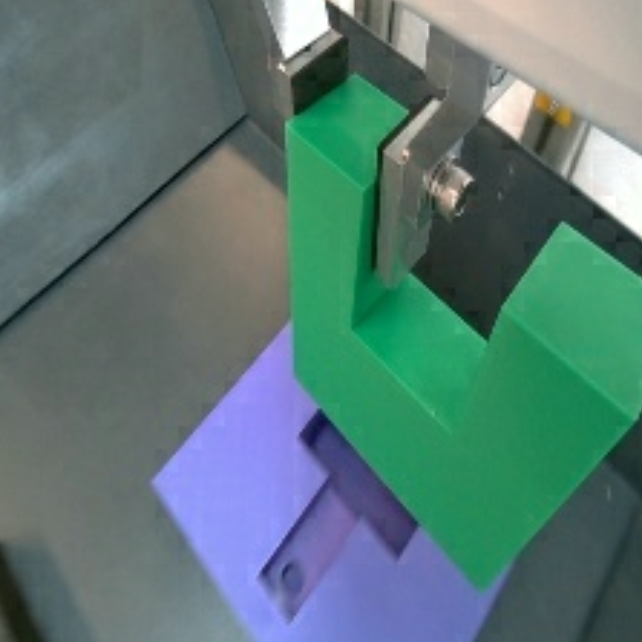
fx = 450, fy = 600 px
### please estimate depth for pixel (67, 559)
In this image, the depth of pixel (67, 559) is roughly 381 mm.

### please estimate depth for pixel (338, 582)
In this image, the depth of pixel (338, 582) is roughly 322 mm.

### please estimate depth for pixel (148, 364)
In this image, the depth of pixel (148, 364) is roughly 449 mm.

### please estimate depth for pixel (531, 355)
In this image, the depth of pixel (531, 355) is roughly 103 mm.

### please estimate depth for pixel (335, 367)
In this image, the depth of pixel (335, 367) is roughly 177 mm.

